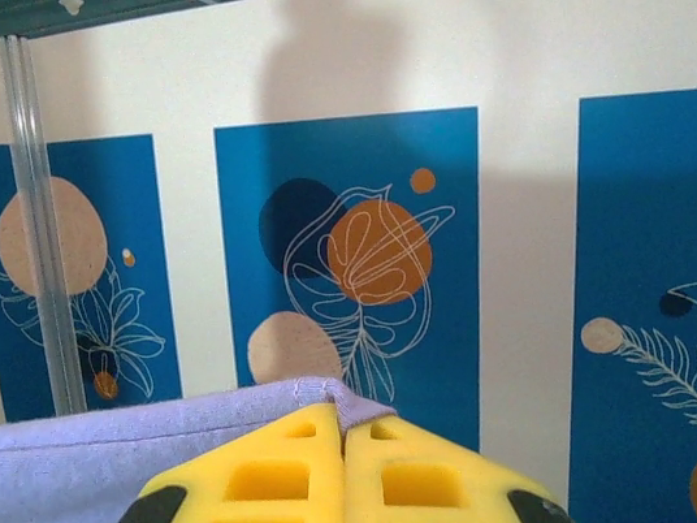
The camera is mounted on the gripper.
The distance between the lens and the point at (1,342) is 0.909 meters.
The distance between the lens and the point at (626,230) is 0.644 meters.
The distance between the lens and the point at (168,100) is 0.826 meters.
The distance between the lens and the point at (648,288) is 0.650 meters.
